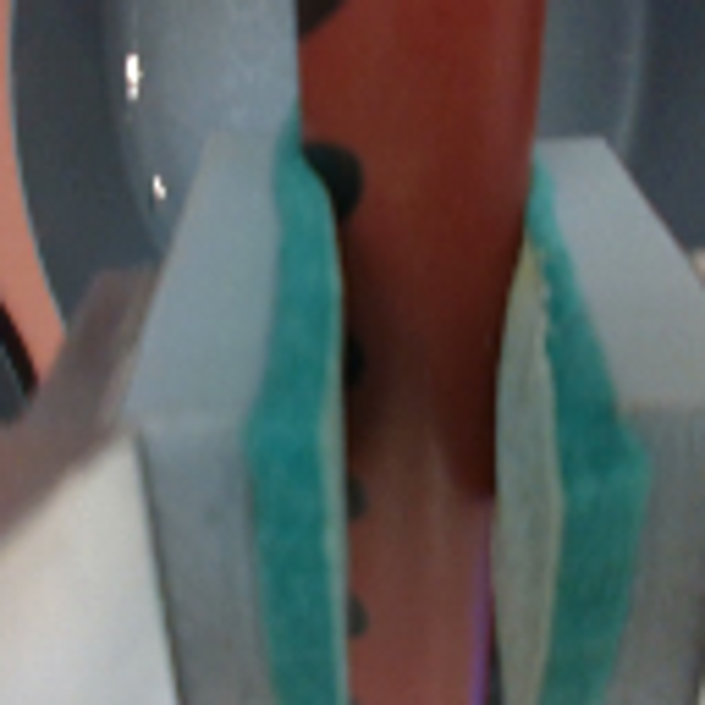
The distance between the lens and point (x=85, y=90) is 6.1 inches.
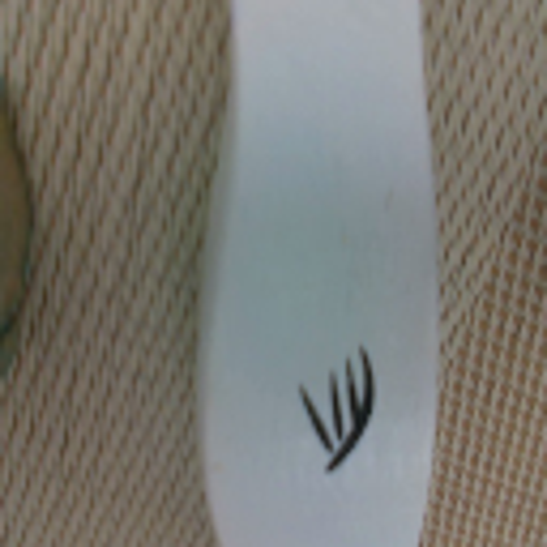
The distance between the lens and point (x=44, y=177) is 3.1 inches.
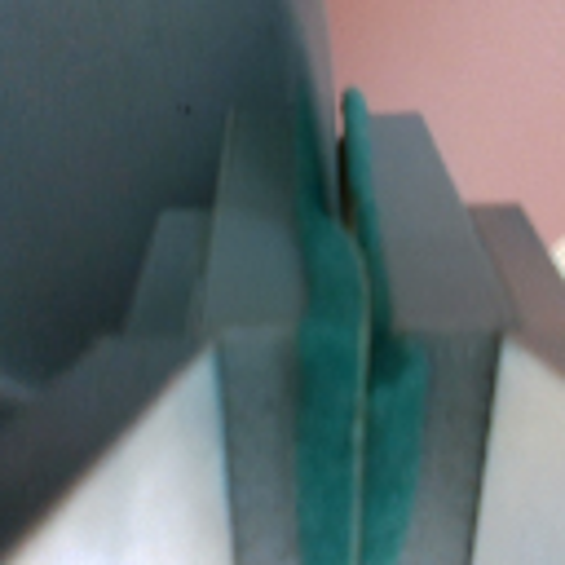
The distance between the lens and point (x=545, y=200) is 8.2 inches.
